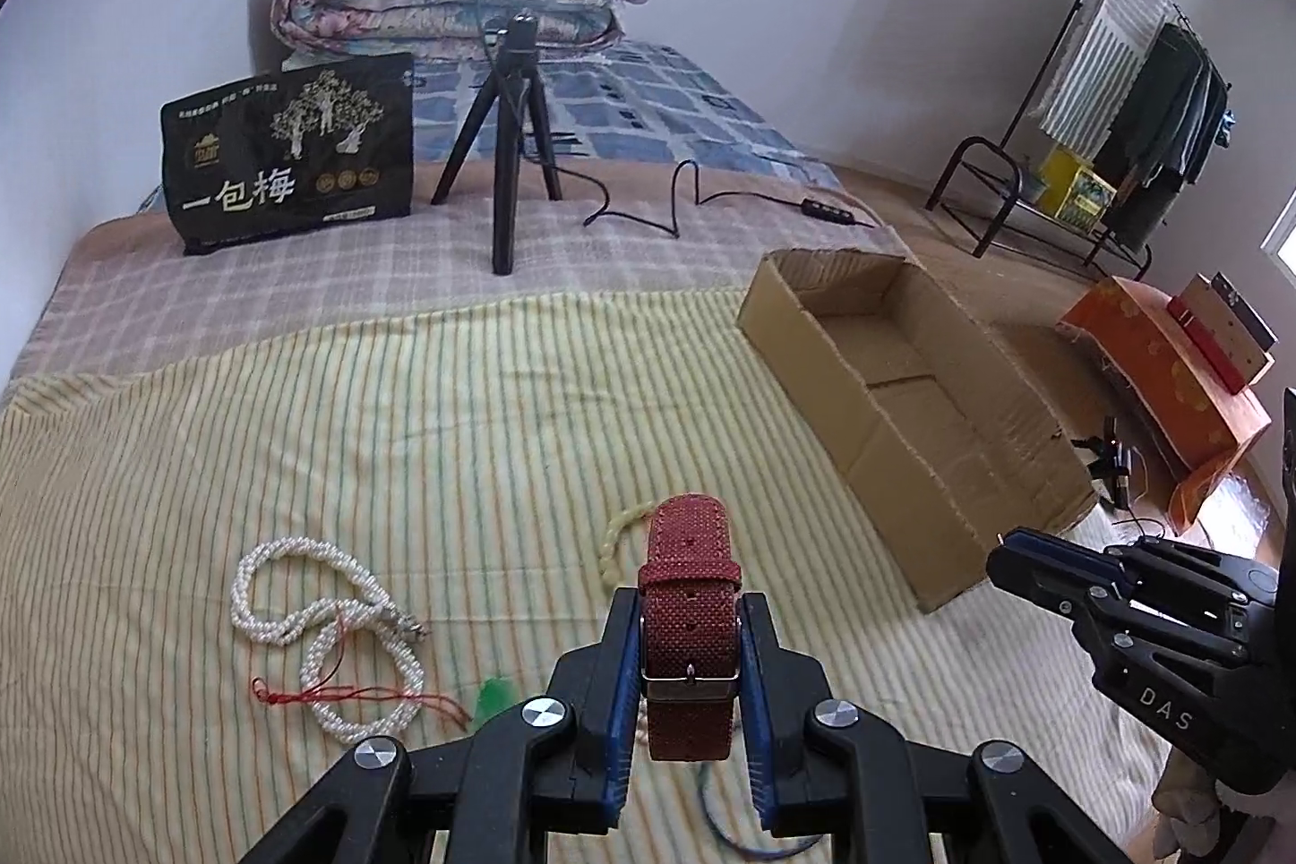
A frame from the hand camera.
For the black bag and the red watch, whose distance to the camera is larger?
black bag
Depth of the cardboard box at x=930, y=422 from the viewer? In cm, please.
39.2
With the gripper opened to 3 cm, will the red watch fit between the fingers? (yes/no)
yes
